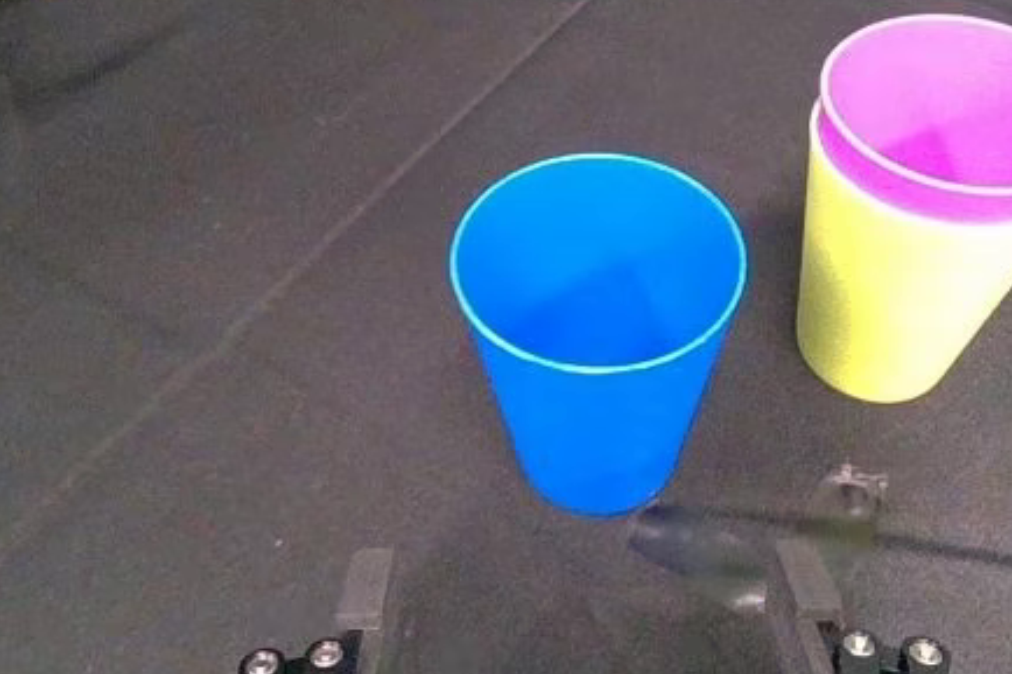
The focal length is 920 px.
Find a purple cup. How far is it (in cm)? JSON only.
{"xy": [966, 115], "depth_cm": 24.1}
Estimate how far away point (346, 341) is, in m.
0.29
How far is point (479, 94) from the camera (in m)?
0.37
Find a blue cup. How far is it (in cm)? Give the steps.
Pixel: (598, 332)
Edges: (522, 465), (638, 158)
Apparent span = sqrt((638 - 522)^2 + (465 - 158)^2) = 328 px
True span: about 8.4 cm
Depth = focal length * true span / apparent span = 920 * 8.4 / 328 = 23.6 cm
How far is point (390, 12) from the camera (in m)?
0.41
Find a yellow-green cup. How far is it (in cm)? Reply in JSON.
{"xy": [905, 304], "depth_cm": 22.4}
